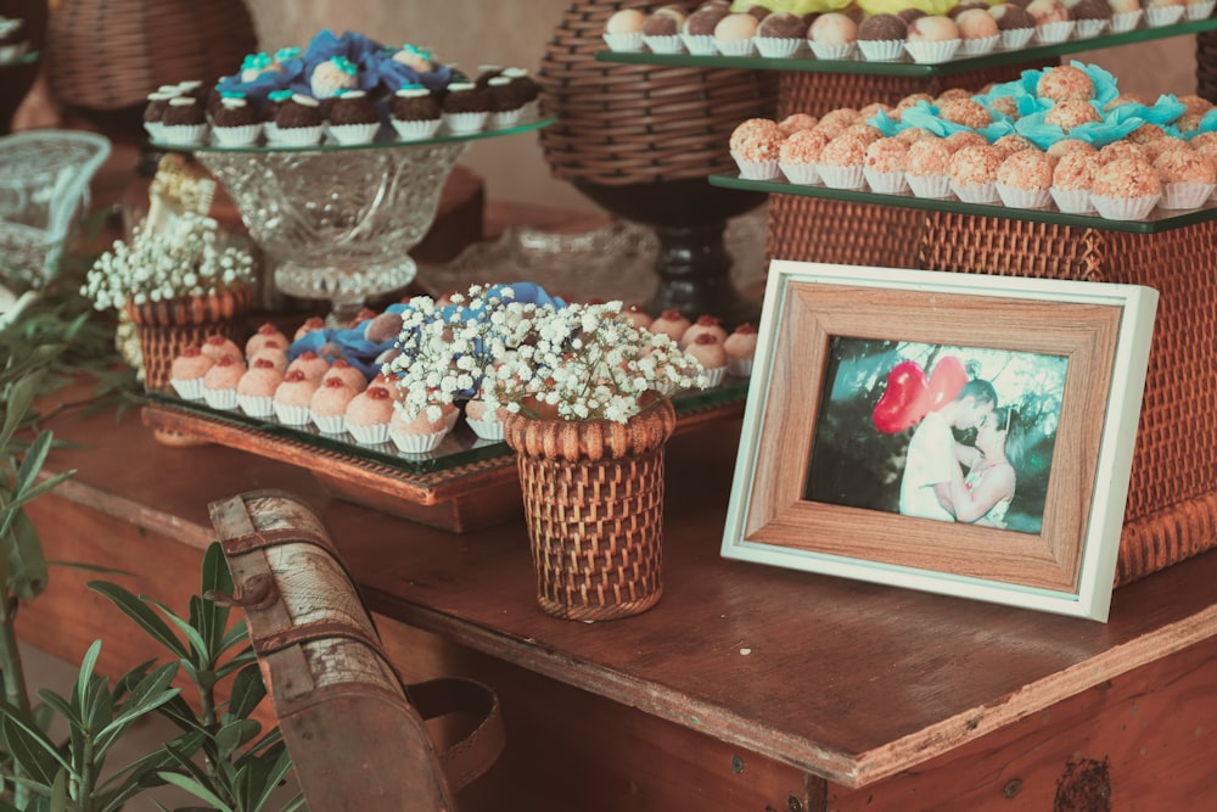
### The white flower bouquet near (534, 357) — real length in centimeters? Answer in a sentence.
It's 17 centimetres long.

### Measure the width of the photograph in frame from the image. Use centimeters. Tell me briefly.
Approximately 22 centimetres.

